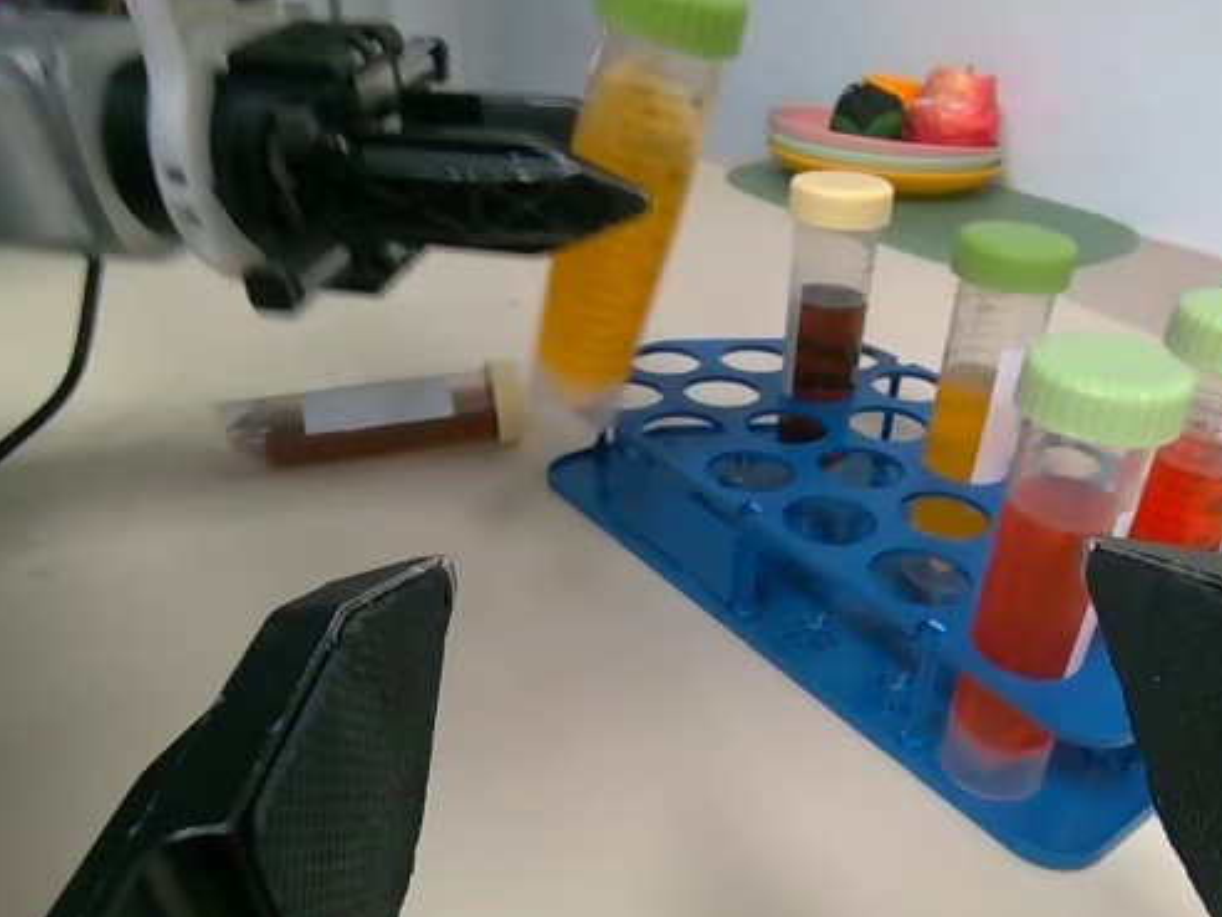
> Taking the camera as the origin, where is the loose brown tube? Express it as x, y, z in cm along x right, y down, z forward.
(-11.9, -5.9, 37.6)
